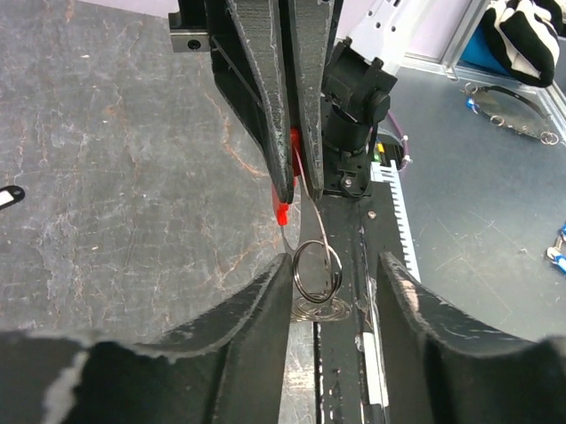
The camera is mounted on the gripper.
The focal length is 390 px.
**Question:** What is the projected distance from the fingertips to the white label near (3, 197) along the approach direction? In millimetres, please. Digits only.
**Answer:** 181

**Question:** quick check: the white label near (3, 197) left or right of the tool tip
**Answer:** left

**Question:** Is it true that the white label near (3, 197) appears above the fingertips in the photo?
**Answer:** yes

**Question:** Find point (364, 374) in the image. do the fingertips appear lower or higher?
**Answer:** higher

